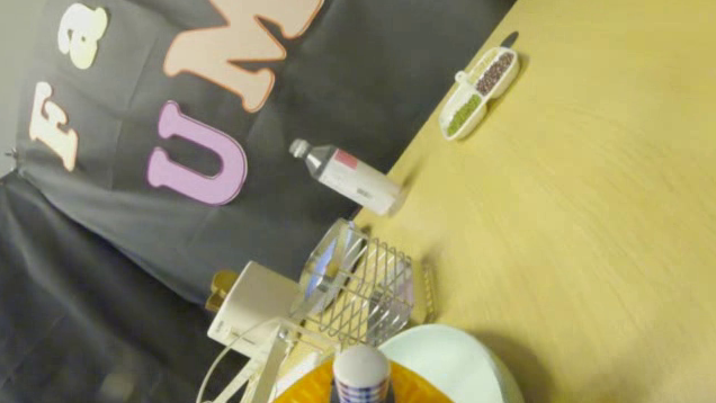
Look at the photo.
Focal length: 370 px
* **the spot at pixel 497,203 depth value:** 28.5 cm
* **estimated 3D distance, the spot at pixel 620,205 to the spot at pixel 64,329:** 128.5 cm
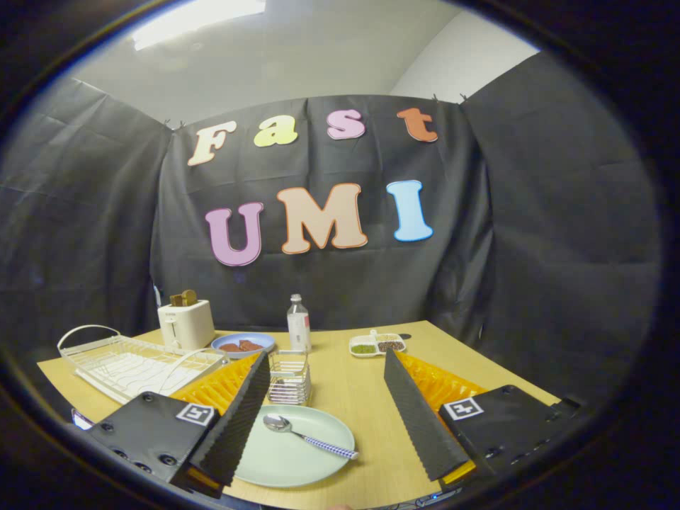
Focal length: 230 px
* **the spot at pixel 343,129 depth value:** 102.4 cm
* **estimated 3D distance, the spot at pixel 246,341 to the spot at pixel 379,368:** 42.1 cm
